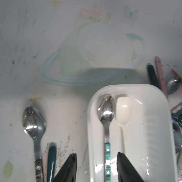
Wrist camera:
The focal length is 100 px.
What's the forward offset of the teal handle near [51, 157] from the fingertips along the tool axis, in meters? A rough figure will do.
Depth-wise, along the approach, the teal handle near [51, 157] lies in front of the fingers by 0.07 m.
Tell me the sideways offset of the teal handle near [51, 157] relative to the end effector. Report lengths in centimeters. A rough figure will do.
Laterally, the teal handle near [51, 157] lies away from the gripper tips by 9 cm to the left.
